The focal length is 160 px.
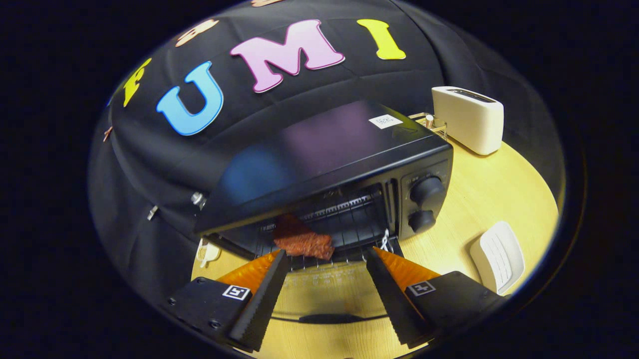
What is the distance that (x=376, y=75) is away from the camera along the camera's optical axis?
0.466 meters

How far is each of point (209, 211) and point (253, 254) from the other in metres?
0.120

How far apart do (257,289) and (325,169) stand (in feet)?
0.401

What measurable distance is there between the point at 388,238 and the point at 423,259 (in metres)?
0.088

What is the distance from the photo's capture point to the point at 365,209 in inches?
11.21

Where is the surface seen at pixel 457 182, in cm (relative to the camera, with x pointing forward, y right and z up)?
(26.2, 28.3, 0.8)

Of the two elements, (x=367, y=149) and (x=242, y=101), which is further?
(x=242, y=101)

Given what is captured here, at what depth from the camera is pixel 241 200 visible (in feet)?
0.550

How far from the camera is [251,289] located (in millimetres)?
73

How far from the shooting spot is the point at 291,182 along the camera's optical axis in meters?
0.153

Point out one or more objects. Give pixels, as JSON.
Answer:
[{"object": "pale toaster", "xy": [466, 120]}, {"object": "bench", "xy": [489, 200]}, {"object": "wire rack", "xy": [349, 224]}]

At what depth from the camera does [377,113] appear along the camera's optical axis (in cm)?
19.9

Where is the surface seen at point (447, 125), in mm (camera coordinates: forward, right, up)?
(342, 356, 202)

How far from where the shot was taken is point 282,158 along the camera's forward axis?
198mm

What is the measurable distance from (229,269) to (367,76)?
850mm

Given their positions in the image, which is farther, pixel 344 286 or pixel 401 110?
pixel 401 110

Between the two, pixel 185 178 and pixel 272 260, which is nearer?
pixel 272 260

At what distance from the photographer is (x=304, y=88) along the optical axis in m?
0.482
